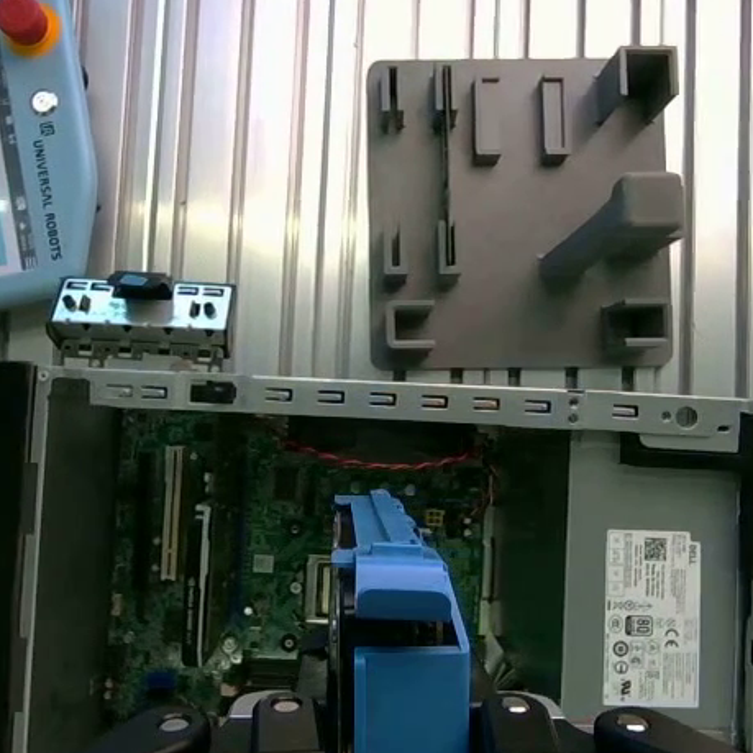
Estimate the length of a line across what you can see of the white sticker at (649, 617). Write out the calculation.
Real span ≈ 4.2 cm
Endpoints: (606, 617), (699, 619)
Apparent span = sqrt((699 - 606)^2 + (619 - 617)^2) = 93 px
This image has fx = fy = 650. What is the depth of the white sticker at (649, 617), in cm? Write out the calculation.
Depth = focal length * real span / apparent span = 650 * 4.2 / 93 = 29.4 cm
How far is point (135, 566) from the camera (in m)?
0.42
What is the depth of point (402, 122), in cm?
44.1
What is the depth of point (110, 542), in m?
0.42
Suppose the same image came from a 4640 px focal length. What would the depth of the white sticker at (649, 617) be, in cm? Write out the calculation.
Depth = focal length * real span / apparent span = 4640 * 4.2 / 93 = 209.5 cm
